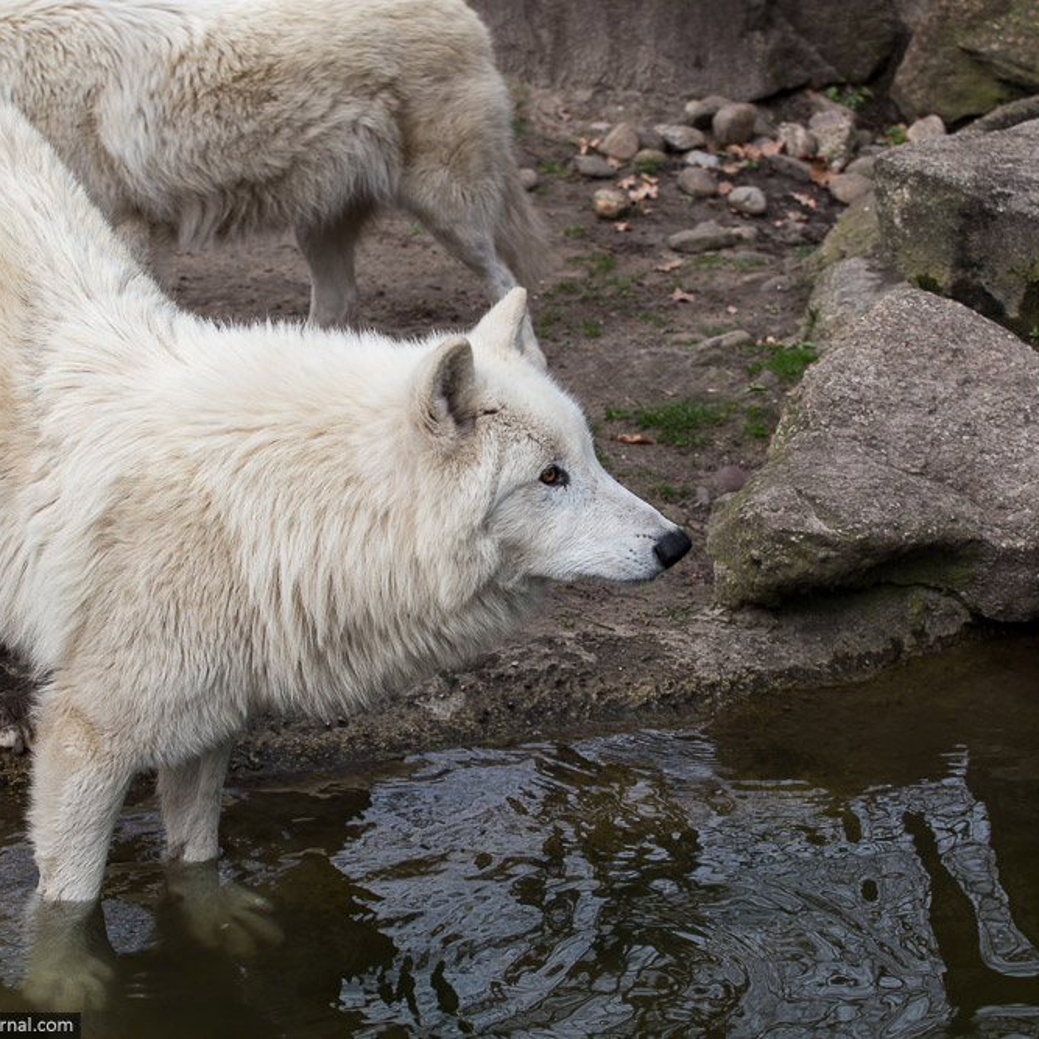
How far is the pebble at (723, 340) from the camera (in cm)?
776.6
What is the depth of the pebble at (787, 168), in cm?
1026.6
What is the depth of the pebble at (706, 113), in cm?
1067.2
